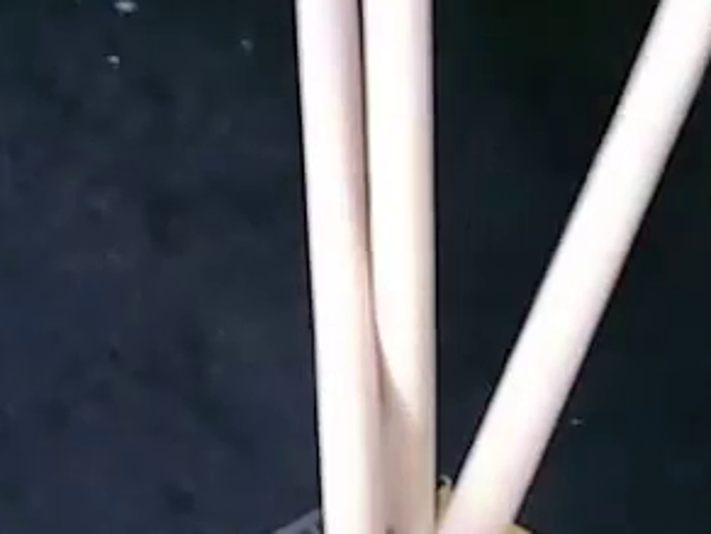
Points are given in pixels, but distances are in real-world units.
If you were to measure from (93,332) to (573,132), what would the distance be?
70 mm

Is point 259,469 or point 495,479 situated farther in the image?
point 259,469

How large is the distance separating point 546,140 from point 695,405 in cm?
4.0

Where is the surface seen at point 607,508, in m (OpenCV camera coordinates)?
(0.034, 0.033, 0.146)

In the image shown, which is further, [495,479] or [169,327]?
[169,327]

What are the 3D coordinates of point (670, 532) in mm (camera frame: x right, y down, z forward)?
(43, 36, 145)

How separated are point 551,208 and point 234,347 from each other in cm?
4.7

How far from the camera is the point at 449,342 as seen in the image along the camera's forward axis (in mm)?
146

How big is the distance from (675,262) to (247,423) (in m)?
0.062

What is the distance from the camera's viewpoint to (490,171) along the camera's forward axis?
14.0cm

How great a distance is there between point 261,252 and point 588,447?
51 millimetres

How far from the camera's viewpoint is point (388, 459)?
0.384ft

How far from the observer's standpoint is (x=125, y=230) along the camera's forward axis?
151 mm

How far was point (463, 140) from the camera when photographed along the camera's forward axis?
140mm

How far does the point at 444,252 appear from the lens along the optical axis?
0.469 ft

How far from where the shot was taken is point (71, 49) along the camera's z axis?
0.147 metres

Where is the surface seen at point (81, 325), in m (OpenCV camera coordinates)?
(-0.037, 0.008, 0.155)

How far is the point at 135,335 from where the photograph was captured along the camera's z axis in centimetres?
15.4

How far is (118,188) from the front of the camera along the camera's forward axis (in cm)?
15.0
